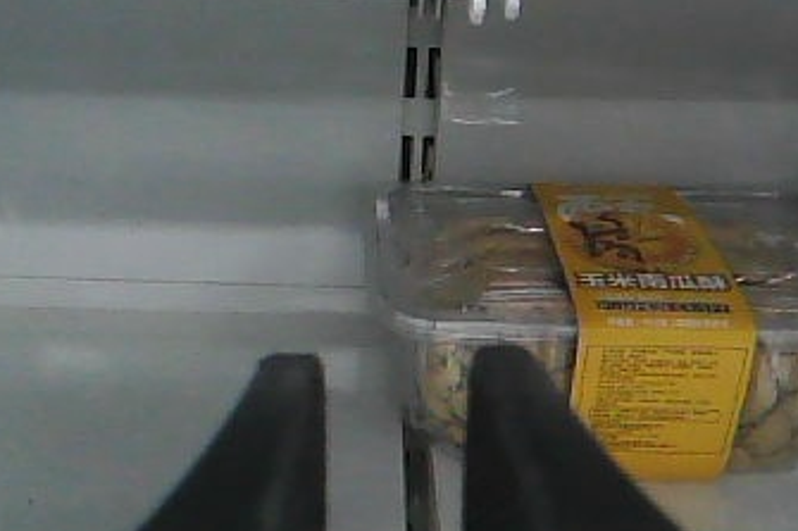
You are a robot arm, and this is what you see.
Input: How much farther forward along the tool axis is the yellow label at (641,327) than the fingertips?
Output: 12.6 in along the approach axis.
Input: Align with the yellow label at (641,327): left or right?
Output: Right, no doubt.
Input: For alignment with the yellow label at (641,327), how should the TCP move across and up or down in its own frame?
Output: It's 4.2 in to the right and 6.7 in down in the gripper's frame.
